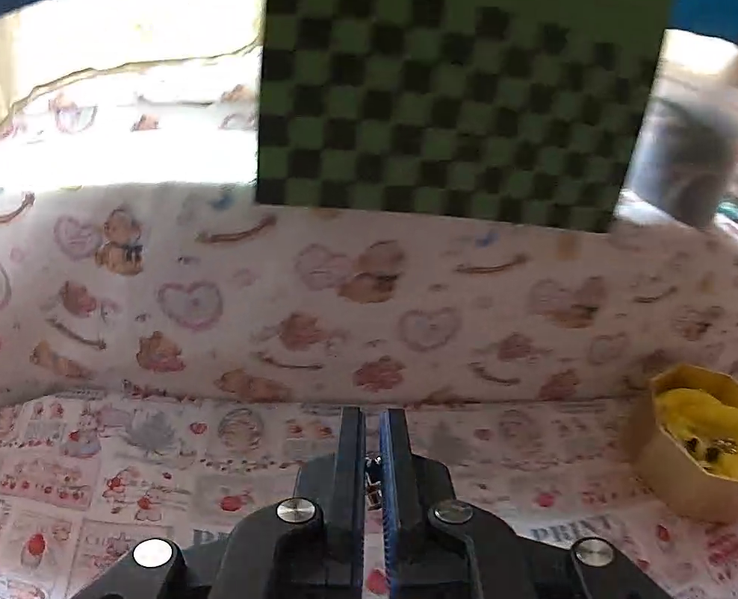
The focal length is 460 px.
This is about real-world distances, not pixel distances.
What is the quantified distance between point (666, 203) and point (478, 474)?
0.218 metres

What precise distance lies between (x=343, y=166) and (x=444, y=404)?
0.182 m

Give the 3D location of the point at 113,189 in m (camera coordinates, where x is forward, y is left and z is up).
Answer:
(0.195, 0.125, 0.054)

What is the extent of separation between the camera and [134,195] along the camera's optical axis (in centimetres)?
19.8

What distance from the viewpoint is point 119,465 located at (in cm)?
21.7

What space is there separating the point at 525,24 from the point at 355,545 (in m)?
0.180

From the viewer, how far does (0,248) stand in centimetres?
19.4

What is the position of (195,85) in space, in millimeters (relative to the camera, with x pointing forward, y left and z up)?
(269, 116, 144)

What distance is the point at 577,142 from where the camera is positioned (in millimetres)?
180

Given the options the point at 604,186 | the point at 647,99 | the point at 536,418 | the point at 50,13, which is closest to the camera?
the point at 50,13

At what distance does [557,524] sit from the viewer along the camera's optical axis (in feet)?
0.724

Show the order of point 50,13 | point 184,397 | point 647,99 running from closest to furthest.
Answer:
point 50,13 < point 647,99 < point 184,397

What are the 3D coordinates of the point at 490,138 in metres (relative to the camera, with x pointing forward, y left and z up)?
(0.177, -0.050, 0.067)

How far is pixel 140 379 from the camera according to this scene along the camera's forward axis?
25.6cm

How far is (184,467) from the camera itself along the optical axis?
0.740ft

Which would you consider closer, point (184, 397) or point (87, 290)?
point (87, 290)

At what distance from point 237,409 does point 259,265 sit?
98mm

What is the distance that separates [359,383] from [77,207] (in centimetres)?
19.0

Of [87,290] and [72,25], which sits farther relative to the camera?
[87,290]

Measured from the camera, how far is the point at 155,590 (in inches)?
2.15

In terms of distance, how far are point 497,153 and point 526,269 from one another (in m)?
0.083

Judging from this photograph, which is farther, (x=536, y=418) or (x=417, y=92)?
(x=536, y=418)

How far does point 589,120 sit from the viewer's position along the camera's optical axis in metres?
0.174
